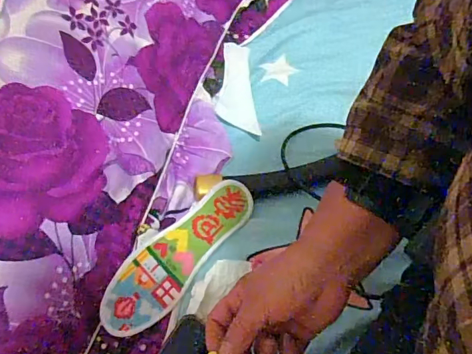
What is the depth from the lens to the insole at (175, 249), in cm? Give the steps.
Edge pixels: (236, 180), (108, 333)
True span across the line of sight ≈ 21.8 cm
Span in the image = sqrt((236 - 108)^2 + (333 - 180)^2) = 199 px
Focal length ≈ 450 px
Distance from the camera = focal length * true span / span in the image = 450 * 21.8 / 199 = 49.3 cm
